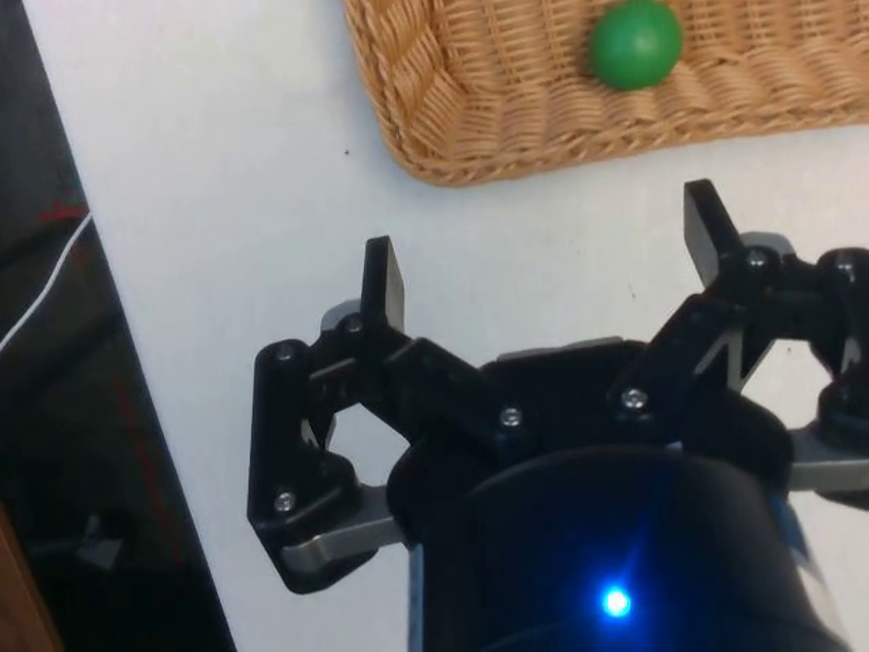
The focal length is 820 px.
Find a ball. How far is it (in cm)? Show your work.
Pixel: (636, 42)
Opposite edges: (588, 45), (683, 45)
Apparent span = 683 - 588 = 95 px
Physical span ≈ 4.4 cm
Depth = focal length * physical span / apparent span = 820 * 4.4 / 95 = 38.0 cm
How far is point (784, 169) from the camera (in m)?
0.45
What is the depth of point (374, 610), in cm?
63.6
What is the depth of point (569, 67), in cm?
42.7
